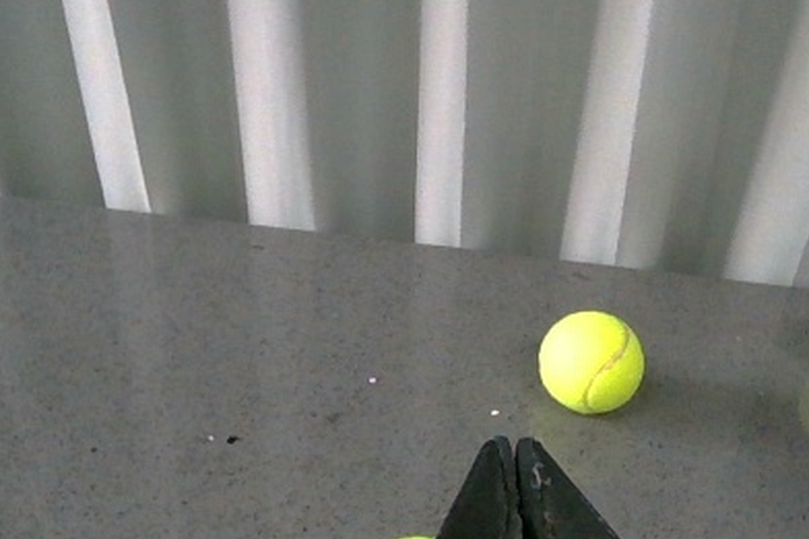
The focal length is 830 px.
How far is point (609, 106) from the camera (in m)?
0.646
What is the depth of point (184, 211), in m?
0.781
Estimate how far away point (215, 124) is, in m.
0.730
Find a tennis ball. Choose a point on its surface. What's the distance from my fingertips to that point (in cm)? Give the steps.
Where the fingertips would meet: pixel (496, 473), depth: about 10.2 cm
Tennis ball: pixel (593, 358), depth: about 51.2 cm
Ahead = object depth - fingertip depth = 51.2 - 10.2 = 41.0 cm
Right of the fingertips: about 9.6 cm
Down from the fingertips: about 1.5 cm
Total distance = sqrt(ahead^2 + right^2 + down^2) = sqrt(41.0^2 + 9.6^2 + 1.5^2) = 42.1 cm
